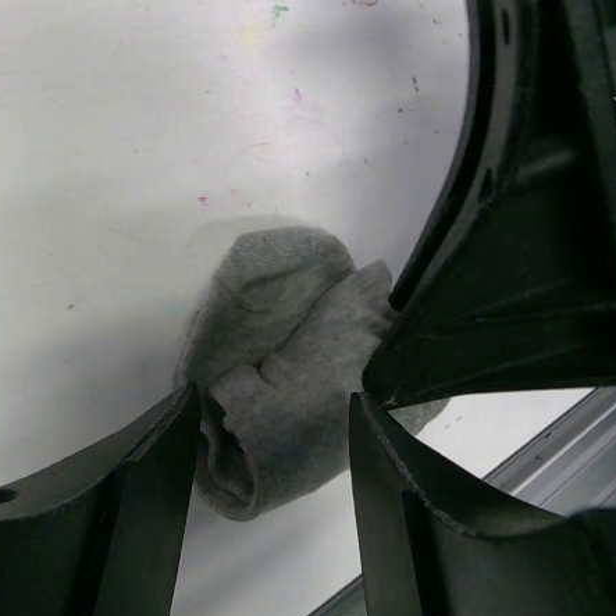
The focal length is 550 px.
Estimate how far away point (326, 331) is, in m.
0.18
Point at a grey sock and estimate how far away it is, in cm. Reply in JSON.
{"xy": [274, 271], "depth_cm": 18.6}
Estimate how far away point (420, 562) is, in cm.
6.5
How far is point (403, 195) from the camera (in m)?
0.23
